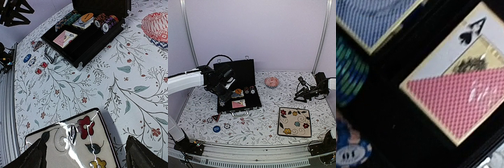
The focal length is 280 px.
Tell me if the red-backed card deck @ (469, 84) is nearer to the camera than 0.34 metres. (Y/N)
Y
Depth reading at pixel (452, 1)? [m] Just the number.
0.214
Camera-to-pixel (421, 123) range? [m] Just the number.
0.209
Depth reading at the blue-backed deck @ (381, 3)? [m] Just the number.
0.210
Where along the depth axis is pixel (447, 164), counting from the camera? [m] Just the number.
0.199
